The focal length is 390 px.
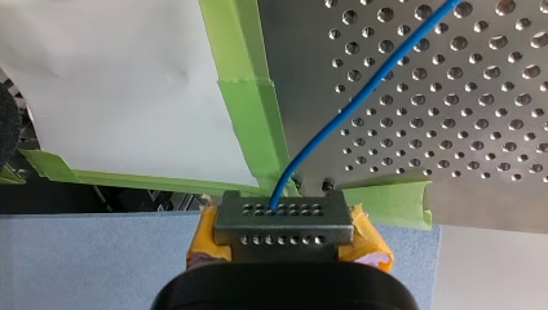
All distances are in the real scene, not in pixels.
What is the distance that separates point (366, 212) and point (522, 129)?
14.0cm

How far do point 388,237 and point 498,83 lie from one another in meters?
0.208

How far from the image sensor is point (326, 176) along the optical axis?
34.2 centimetres

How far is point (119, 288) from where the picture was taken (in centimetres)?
49.4

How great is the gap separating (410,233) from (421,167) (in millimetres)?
112

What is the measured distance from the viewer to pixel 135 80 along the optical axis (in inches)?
12.67

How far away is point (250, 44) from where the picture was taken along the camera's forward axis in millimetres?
262

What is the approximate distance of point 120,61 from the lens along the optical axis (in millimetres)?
311

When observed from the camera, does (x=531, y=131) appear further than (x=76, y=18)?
No

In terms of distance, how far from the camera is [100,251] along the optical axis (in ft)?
1.508

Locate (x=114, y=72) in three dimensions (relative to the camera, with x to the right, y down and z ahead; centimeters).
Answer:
(-13.3, -7.7, 32.3)

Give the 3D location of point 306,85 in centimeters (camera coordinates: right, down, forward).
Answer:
(2.2, -5.7, 27.5)

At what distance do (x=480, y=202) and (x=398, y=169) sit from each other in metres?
0.070

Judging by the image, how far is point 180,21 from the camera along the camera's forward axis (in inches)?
10.37

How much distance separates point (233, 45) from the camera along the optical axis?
0.266 metres

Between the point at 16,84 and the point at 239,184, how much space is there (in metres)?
0.255

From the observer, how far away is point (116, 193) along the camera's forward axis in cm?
86.1

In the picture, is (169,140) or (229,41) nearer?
(229,41)

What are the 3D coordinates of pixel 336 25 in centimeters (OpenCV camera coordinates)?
(3.7, -8.5, 23.6)

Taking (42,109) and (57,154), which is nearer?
(42,109)

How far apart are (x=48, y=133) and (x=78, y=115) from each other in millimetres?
72

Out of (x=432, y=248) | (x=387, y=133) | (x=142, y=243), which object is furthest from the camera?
(x=142, y=243)

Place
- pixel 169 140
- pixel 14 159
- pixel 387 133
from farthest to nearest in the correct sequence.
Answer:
pixel 14 159 → pixel 169 140 → pixel 387 133
